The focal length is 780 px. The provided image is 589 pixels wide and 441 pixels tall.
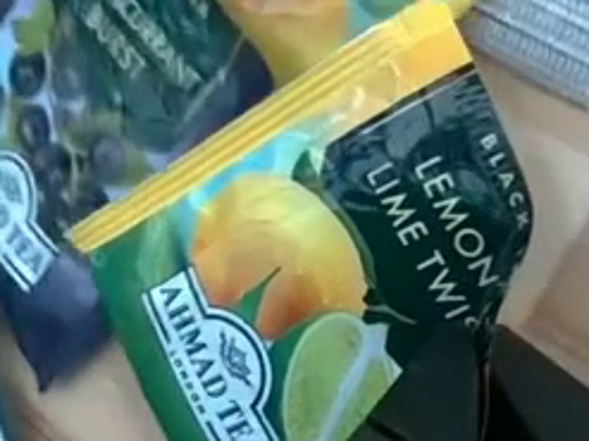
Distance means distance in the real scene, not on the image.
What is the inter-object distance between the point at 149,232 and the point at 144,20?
0.04 metres

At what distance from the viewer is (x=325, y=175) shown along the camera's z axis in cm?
11.3

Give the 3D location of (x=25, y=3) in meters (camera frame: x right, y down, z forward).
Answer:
(-0.048, -0.039, 0.147)

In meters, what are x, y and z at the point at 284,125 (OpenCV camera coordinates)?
(-0.001, -0.014, 0.117)

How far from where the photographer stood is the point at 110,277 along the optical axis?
13.2 centimetres

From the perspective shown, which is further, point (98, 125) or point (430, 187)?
point (98, 125)

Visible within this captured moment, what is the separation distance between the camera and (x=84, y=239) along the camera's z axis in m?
0.14

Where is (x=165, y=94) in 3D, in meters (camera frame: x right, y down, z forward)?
(-0.020, -0.020, 0.128)

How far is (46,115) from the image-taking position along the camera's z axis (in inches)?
5.63

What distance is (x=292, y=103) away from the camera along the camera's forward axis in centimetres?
11.7

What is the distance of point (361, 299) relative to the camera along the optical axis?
0.367ft

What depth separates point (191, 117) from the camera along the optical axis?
0.412 ft

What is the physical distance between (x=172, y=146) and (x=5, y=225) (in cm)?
4.1

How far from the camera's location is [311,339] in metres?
0.12

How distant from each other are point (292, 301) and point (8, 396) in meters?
0.07

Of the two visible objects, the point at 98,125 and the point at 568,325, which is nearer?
the point at 568,325

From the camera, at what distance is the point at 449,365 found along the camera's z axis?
87 mm

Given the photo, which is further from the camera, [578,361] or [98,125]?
[98,125]

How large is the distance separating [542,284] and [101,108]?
79 millimetres

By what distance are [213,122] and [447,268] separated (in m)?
0.04

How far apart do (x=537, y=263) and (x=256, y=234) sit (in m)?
0.04
